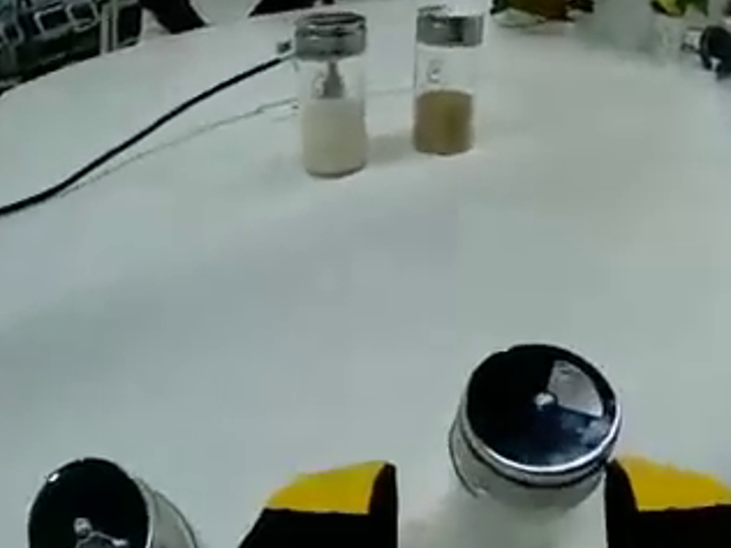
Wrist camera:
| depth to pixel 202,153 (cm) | 44.1 |
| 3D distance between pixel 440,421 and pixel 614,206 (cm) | 23.7 |
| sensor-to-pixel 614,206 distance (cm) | 34.2 |
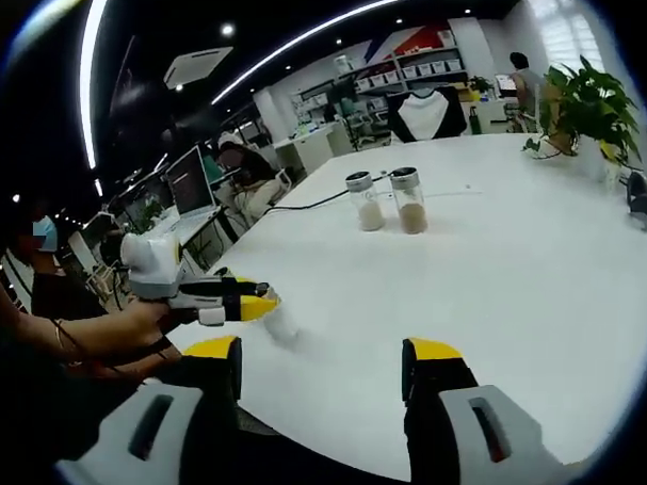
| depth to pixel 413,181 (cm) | 36.9 |
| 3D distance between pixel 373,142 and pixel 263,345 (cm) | 472.9 |
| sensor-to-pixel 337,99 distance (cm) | 325.8 |
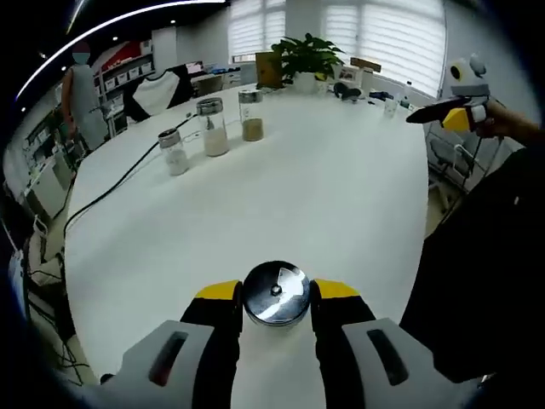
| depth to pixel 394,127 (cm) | 56.3 |
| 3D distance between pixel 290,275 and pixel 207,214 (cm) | 18.4 |
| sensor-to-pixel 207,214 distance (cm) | 25.3 |
